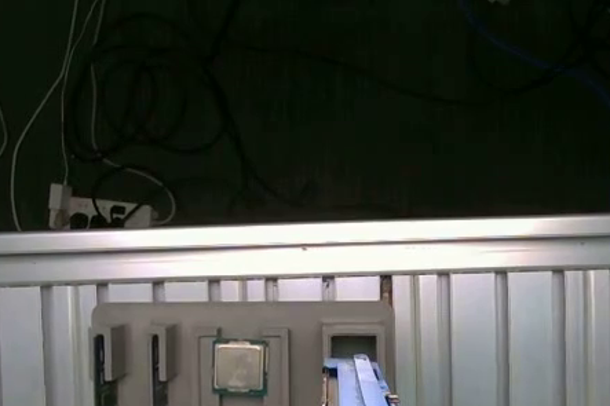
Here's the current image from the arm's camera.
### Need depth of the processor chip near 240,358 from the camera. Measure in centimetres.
36.2

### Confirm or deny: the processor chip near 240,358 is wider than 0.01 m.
Yep

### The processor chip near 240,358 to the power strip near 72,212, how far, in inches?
40.3

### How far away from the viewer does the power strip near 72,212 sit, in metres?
1.217

